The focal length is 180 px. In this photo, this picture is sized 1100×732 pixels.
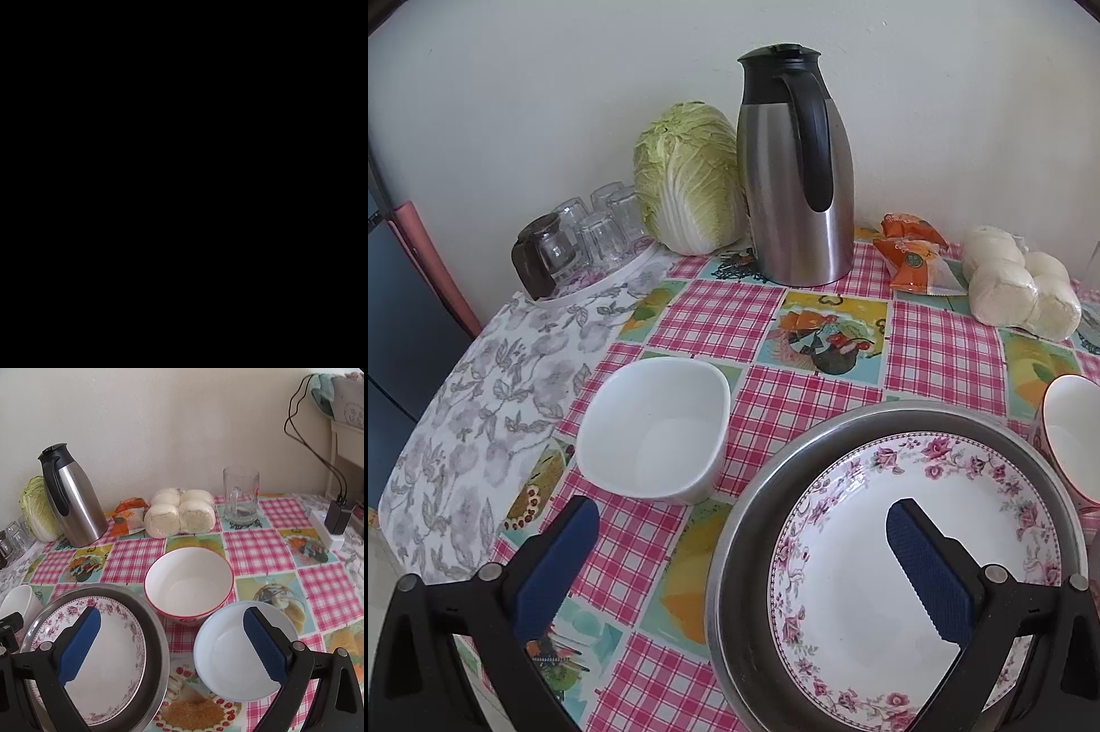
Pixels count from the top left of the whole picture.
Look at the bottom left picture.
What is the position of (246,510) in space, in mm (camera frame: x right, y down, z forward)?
(143, -86, 370)

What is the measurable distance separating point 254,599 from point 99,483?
548 millimetres

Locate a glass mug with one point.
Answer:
(242, 497)

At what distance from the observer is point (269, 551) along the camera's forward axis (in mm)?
317

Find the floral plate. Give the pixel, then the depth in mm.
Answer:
(113,650), 192 mm

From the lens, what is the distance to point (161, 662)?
0.149 meters

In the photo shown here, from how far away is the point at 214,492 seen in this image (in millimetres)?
544

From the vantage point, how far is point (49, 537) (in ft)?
1.459

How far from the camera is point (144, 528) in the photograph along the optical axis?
0.405 metres

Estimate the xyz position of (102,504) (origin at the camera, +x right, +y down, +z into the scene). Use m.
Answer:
(-0.271, -0.161, 0.564)

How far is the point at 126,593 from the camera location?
22.4cm

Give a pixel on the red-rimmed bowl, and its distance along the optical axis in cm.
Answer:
(189, 582), 28.6 cm

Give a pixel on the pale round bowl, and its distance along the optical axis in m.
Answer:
(227,655), 0.174 m

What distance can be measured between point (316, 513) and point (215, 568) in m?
0.320

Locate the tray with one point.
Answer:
(154, 638)

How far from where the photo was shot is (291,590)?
249mm

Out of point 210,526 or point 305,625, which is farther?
point 210,526

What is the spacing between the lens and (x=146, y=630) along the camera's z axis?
18.2 cm

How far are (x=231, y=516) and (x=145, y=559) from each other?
0.695 ft

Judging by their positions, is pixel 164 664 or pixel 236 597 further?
pixel 236 597

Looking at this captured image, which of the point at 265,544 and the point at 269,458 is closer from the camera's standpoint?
the point at 265,544

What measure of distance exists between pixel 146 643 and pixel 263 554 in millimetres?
256
